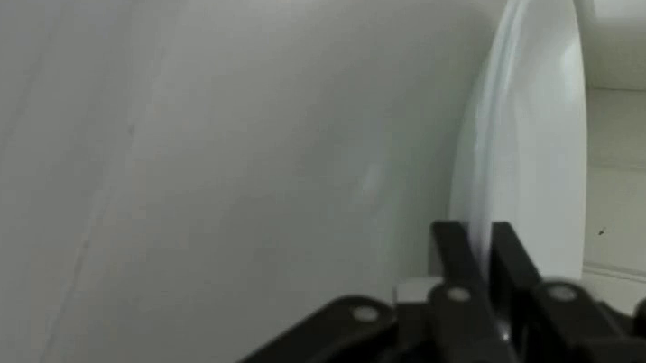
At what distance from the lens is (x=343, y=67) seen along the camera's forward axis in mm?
170

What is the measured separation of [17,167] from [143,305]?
0.159ft

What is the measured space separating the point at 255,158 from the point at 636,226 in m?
0.273

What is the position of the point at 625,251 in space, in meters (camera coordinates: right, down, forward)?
(0.161, 0.038, 0.346)

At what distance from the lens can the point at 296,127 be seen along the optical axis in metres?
0.157

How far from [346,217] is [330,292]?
2.1 cm

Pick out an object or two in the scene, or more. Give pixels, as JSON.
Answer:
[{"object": "white plate", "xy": [538, 121]}]

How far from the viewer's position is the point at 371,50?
18.0 cm

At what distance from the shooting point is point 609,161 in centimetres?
36.5

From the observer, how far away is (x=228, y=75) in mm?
136

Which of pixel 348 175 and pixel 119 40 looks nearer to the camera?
pixel 119 40

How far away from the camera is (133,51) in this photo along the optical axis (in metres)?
0.131

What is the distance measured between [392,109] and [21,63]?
0.100 metres

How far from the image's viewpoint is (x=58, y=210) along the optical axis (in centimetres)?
12.9

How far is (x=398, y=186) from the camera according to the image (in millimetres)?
202

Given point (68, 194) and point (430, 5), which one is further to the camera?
point (430, 5)

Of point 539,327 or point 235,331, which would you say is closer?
point 539,327

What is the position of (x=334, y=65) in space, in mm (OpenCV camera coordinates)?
(3, -29, 167)
